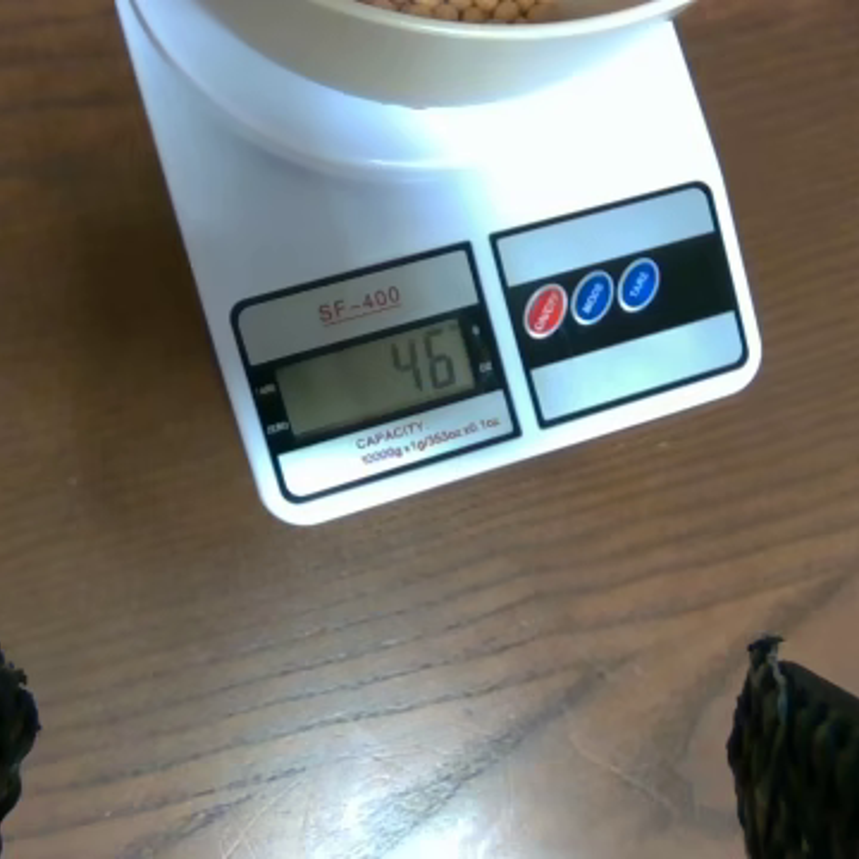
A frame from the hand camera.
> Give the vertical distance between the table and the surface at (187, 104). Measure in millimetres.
24 millimeters
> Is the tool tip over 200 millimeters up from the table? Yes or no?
no
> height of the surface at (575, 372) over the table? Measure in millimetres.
15 millimeters
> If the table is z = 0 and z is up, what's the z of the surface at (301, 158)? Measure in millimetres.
25 millimeters
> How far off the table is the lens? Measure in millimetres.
222 millimeters
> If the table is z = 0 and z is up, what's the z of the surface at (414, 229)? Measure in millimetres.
22 millimeters
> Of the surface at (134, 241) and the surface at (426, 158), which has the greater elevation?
the surface at (426, 158)
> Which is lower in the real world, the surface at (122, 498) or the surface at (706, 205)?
the surface at (122, 498)
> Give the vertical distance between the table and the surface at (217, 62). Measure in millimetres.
34 millimeters
